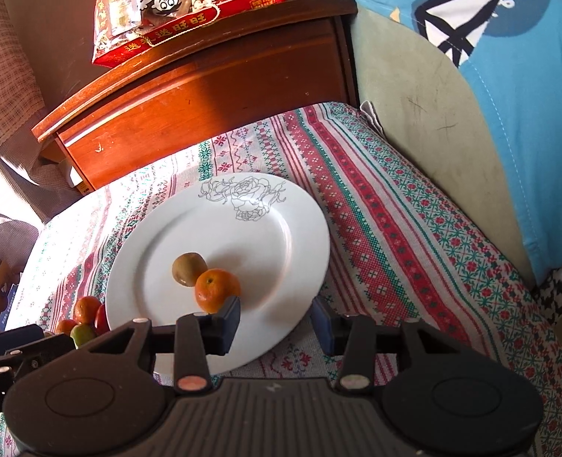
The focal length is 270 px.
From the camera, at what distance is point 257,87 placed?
331 mm

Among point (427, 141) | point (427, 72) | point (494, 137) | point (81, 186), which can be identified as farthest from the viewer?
point (81, 186)

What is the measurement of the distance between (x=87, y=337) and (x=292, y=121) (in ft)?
1.124

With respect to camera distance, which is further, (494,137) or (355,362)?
(494,137)

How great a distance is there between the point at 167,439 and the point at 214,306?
14.2 cm

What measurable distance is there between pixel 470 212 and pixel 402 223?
2.44 inches

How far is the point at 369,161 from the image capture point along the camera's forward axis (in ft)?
0.850

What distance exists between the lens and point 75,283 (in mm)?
260

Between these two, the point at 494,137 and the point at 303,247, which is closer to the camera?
the point at 494,137

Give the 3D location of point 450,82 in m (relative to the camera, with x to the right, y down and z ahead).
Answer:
(0.123, -0.107, 0.152)

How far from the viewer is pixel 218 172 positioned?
0.324 meters

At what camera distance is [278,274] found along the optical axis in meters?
0.201

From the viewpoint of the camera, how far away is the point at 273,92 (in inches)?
13.34

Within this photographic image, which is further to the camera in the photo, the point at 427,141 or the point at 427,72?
the point at 427,141

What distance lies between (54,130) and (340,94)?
1.404ft

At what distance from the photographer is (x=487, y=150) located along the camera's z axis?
0.140m

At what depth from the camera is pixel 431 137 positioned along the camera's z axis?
0.213 metres

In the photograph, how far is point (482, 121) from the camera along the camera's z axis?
13.5 centimetres

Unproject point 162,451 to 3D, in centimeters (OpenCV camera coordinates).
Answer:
(-2.0, 3.9, 3.3)

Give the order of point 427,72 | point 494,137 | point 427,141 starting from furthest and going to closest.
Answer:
point 427,141, point 427,72, point 494,137

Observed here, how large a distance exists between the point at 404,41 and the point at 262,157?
206 millimetres

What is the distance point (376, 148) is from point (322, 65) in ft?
0.489

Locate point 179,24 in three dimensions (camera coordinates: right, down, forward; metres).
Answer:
(-0.188, -0.389, 0.391)
